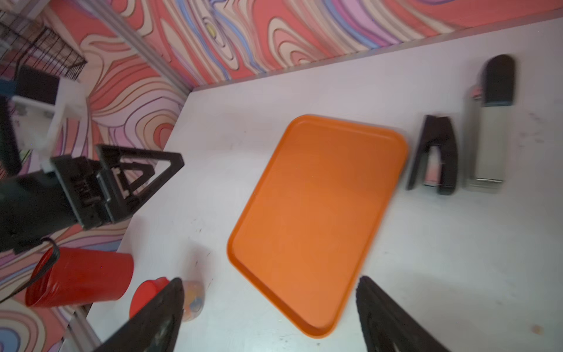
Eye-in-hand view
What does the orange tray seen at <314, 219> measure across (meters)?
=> about 0.231 m
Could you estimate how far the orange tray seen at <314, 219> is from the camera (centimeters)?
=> about 33.3 cm
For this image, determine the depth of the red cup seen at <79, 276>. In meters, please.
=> about 0.424 m
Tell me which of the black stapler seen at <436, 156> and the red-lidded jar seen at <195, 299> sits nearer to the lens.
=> the black stapler
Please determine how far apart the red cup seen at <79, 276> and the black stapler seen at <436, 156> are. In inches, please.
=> about 27.3 in
